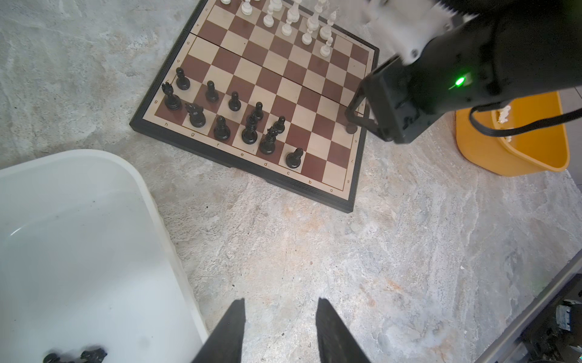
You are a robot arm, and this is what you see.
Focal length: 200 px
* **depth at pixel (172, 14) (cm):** 29.5
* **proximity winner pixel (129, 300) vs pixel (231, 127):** pixel (129, 300)
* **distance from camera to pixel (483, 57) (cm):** 13.3
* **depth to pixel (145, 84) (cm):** 26.2
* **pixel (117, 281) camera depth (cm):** 20.7
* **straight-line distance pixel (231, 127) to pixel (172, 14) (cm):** 19.4
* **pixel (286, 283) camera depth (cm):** 24.8
